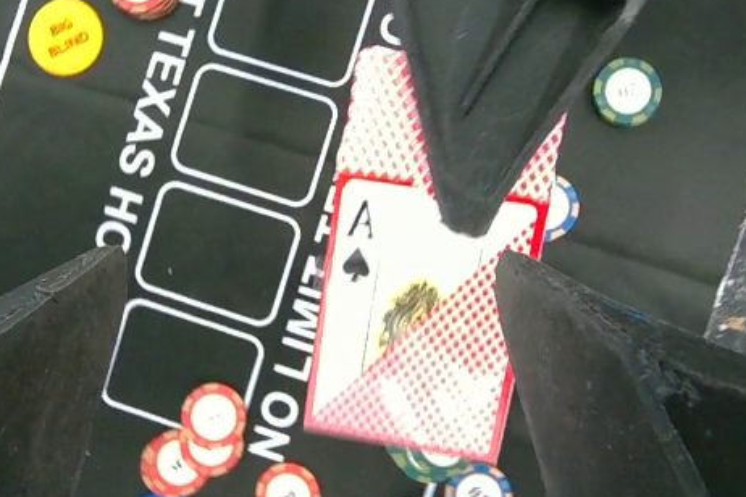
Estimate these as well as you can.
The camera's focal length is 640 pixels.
In image terms, the vertical direction the blue chip at (564, 210) must move to reach the red-and-cream round chip at (165, 471) is down.
Compared with the red-and-cream round chip at (165, 471), the blue chip at (564, 210) sits to the right in the photo.
